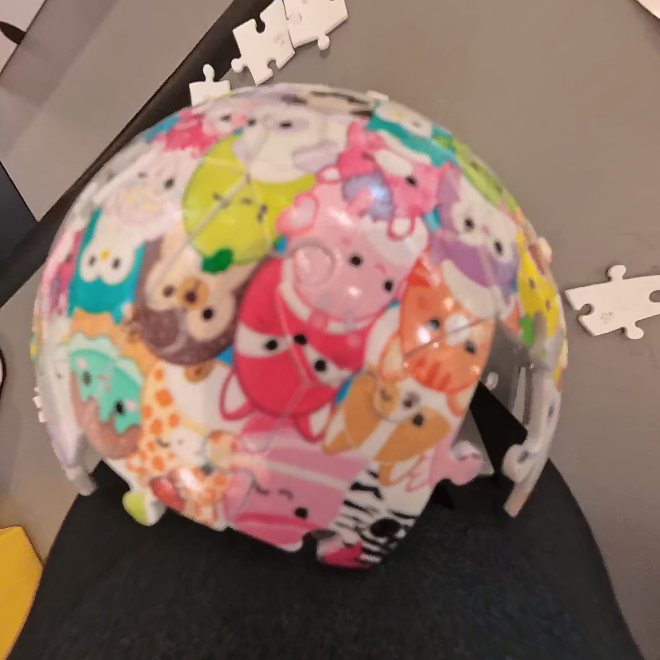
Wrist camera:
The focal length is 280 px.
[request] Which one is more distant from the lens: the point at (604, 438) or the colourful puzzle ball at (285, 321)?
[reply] the point at (604, 438)
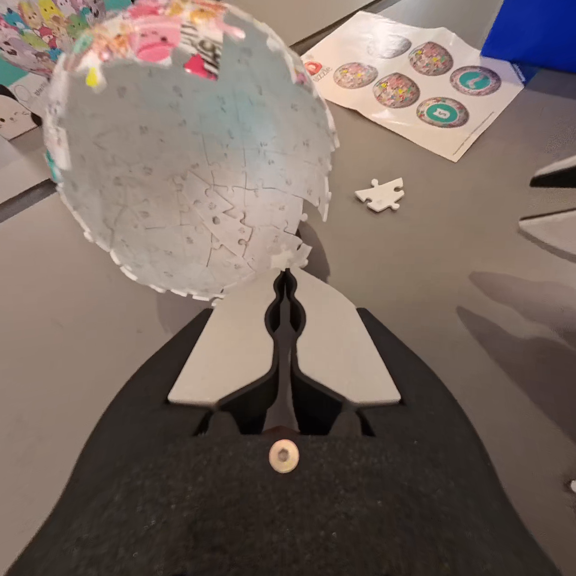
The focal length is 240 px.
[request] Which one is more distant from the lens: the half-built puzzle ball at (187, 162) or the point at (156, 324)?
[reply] the point at (156, 324)
